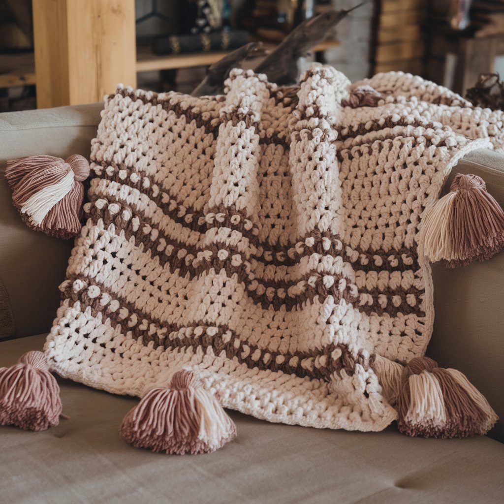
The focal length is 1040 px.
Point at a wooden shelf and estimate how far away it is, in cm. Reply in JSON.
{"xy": [197, 57], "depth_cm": 282.2}
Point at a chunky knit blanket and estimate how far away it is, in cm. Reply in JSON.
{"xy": [264, 243], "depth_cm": 166.4}
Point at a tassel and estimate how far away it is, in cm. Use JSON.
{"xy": [179, 419], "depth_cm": 140.6}
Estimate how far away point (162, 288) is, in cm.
165.7
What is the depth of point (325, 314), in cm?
153.0
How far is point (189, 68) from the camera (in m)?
2.882
